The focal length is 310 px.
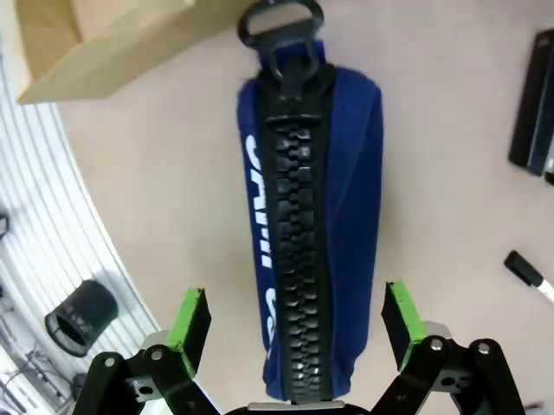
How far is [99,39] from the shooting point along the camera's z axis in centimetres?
11.6

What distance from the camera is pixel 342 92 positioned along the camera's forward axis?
12.1 cm

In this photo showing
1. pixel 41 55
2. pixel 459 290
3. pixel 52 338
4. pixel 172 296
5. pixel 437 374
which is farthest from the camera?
pixel 52 338

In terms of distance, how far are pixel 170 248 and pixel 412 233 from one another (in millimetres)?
181

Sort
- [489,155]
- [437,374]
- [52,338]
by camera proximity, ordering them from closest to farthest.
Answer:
[437,374]
[489,155]
[52,338]

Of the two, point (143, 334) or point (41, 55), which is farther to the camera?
point (143, 334)

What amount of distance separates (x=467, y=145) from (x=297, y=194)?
145mm

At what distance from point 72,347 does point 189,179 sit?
36.2 centimetres

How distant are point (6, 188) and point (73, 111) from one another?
0.361 m

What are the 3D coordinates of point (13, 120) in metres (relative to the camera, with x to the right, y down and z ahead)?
(-0.420, -0.150, 0.360)

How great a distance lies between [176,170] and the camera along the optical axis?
0.214 m

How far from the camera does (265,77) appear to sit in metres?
0.125

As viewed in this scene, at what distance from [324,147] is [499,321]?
0.816ft

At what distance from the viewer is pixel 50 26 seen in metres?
0.152

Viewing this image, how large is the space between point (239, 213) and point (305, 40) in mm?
128

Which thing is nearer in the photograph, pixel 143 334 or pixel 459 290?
pixel 459 290

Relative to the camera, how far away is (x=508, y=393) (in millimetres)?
61

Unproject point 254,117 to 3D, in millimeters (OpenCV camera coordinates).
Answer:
(-9, -39, 123)

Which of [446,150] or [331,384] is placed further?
[446,150]

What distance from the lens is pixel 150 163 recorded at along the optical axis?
21.4 cm

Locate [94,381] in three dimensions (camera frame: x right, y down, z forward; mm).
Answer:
(-56, 52, 76)

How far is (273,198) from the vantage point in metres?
0.123

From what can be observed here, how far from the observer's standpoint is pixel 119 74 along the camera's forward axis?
0.173 meters
